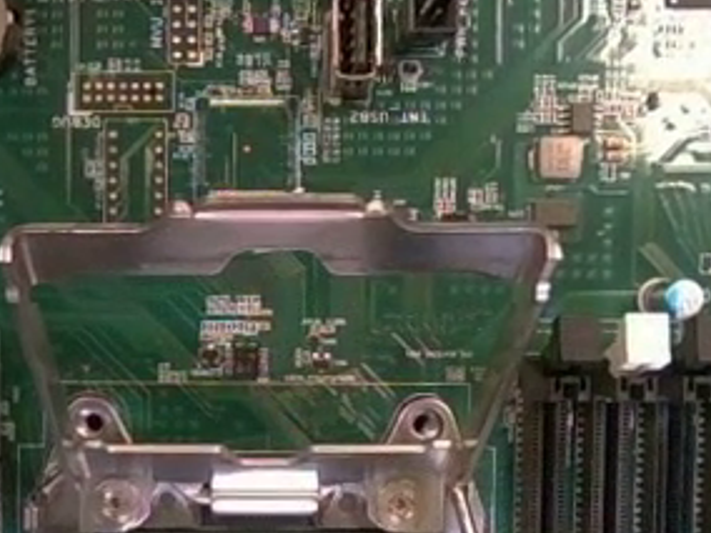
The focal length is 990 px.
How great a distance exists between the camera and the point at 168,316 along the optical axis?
164 mm

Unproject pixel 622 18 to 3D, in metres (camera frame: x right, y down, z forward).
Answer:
(0.043, -0.040, 0.177)

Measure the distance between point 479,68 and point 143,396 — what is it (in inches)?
3.08

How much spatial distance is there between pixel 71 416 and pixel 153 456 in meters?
0.01

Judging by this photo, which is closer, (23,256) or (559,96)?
(23,256)

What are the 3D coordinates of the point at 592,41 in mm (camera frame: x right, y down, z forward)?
(38, -37, 176)

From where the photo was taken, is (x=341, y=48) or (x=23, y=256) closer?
(x=23, y=256)

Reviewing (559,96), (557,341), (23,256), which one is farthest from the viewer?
(559,96)

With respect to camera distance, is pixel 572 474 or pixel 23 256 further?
pixel 572 474

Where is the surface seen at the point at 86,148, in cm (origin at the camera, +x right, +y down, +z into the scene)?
(-4.5, -2.0, 16.3)

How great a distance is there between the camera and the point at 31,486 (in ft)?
0.52

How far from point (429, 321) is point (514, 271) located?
2.09 inches

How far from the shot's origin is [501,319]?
6.75 inches

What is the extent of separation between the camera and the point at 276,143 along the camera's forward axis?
0.550 ft

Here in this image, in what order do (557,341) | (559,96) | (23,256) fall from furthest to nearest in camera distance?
(559,96) > (557,341) > (23,256)

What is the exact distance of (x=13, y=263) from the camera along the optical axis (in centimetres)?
10.4

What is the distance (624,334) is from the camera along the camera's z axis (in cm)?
15.4

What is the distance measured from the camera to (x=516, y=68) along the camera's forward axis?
174 millimetres

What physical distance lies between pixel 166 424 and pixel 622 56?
9.7 cm

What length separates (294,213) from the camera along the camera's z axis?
10.4cm

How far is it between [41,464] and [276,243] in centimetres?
7.7

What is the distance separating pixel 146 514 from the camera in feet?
0.51
